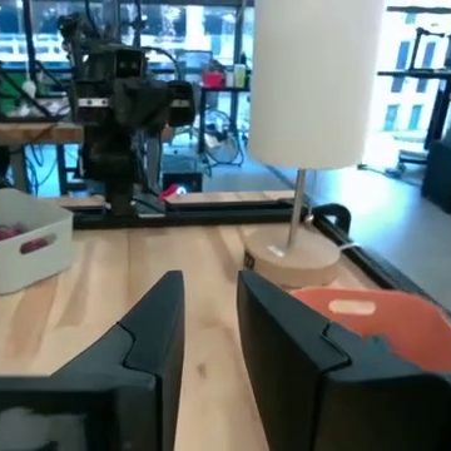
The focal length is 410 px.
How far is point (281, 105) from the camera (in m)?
0.50
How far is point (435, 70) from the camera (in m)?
3.83
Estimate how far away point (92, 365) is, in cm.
6.0
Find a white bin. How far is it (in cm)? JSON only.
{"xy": [4, 268], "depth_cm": 52.1}
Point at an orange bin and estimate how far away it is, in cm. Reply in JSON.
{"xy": [395, 315], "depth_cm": 41.3}
